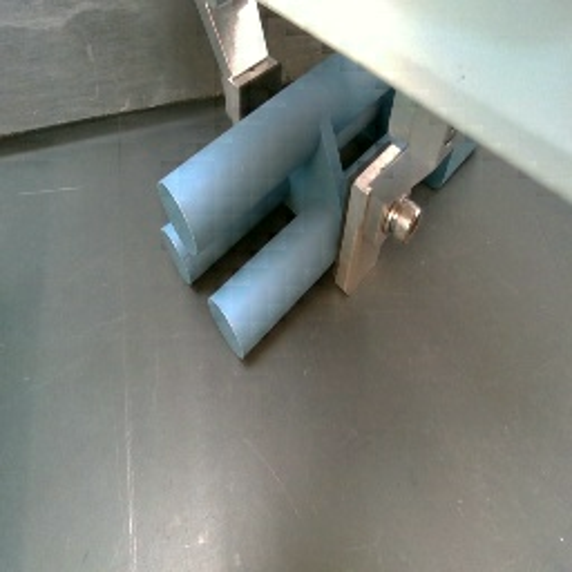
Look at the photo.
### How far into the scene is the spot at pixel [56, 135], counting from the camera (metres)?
It's 0.176 m away.

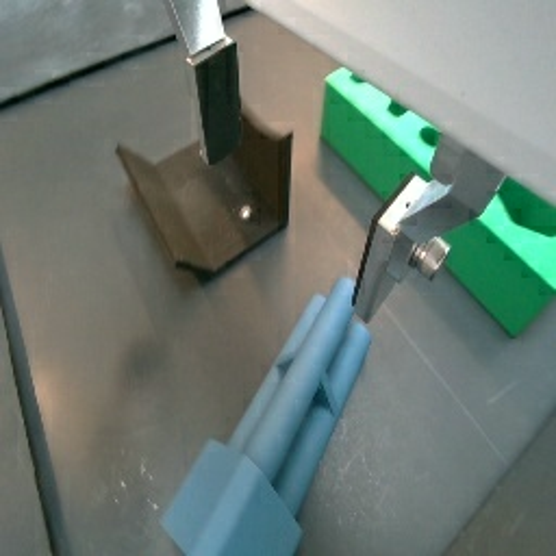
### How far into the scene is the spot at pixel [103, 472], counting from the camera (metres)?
It's 0.215 m away.

